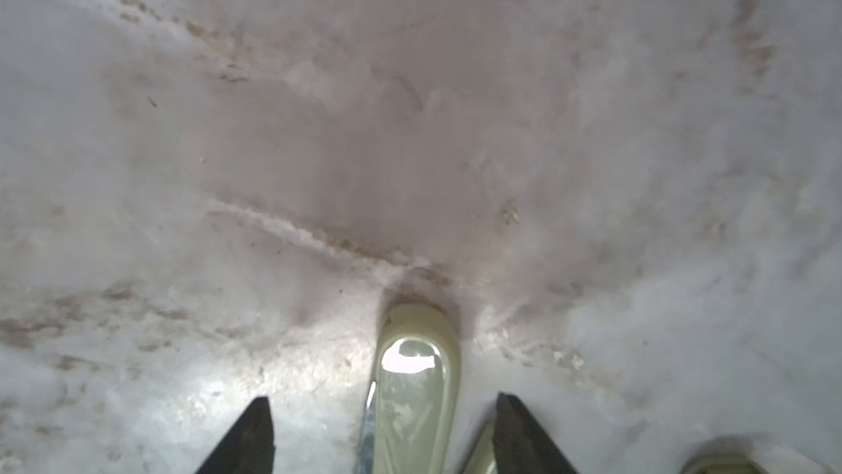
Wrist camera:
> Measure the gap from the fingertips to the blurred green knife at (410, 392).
1.0 centimeters
